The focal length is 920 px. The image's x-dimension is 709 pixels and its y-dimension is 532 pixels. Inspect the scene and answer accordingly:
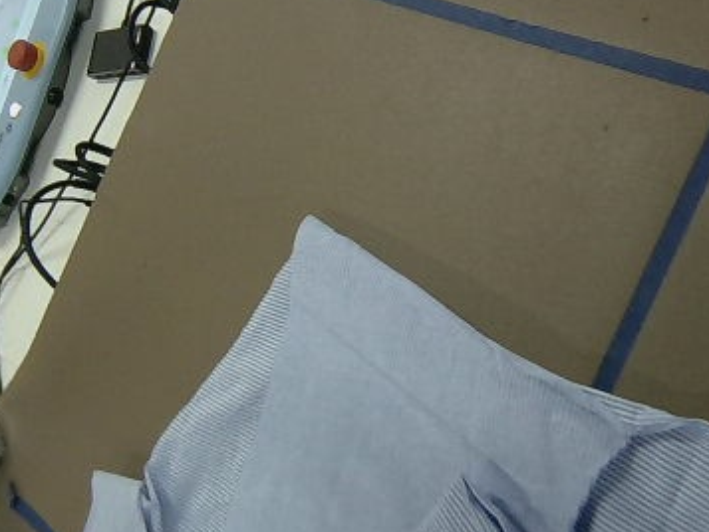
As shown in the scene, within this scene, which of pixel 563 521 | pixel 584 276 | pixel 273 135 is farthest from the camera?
pixel 273 135

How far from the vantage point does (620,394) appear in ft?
1.30

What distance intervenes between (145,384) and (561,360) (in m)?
0.28

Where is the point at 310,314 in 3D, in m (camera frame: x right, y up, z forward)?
(-0.024, -0.027, 0.508)

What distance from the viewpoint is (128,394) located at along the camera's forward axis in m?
0.59

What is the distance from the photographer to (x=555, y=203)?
43.5cm

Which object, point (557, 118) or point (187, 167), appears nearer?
point (557, 118)

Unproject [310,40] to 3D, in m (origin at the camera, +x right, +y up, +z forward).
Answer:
(-0.027, 0.138, 0.562)

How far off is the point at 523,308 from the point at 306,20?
0.24 metres

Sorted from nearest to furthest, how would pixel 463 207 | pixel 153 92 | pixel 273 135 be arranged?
1. pixel 463 207
2. pixel 273 135
3. pixel 153 92

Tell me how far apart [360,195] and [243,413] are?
5.54 inches

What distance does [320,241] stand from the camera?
0.51 metres

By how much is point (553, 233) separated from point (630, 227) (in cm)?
3.8

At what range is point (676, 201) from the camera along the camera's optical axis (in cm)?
39.8

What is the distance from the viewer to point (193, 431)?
1.791ft

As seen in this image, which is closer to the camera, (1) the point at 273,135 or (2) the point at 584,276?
(2) the point at 584,276

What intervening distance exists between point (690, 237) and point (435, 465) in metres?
0.16

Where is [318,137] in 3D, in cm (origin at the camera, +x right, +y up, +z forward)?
(-2.1, 7.5, 54.0)

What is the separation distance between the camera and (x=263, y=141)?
56.8 cm

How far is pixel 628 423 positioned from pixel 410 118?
0.21m

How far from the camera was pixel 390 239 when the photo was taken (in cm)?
49.2

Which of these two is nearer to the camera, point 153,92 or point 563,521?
point 563,521

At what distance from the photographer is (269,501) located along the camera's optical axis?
49.9 centimetres
